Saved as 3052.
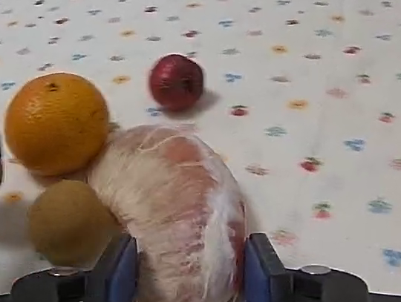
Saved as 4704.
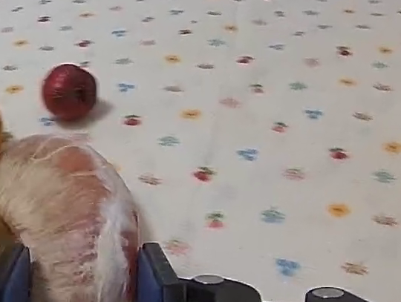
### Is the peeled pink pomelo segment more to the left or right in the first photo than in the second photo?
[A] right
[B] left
[A]

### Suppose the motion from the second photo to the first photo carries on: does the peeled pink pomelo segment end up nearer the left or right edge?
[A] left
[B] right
[B]

